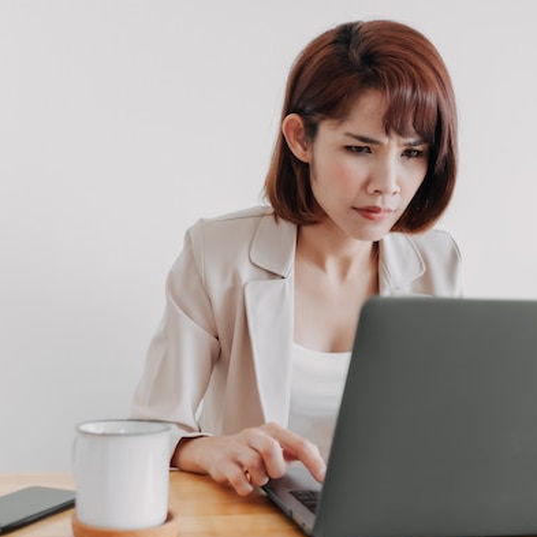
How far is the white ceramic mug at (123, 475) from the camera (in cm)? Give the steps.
Edges: (123, 420), (123, 530)
Physical span ≈ 10.8 cm
Span in the image = 530 − 420 = 110 px
Focal length ≈ 880 px
Distance = focal length × physical span / span in the image = 880 × 10.8 / 110 = 86.4 cm
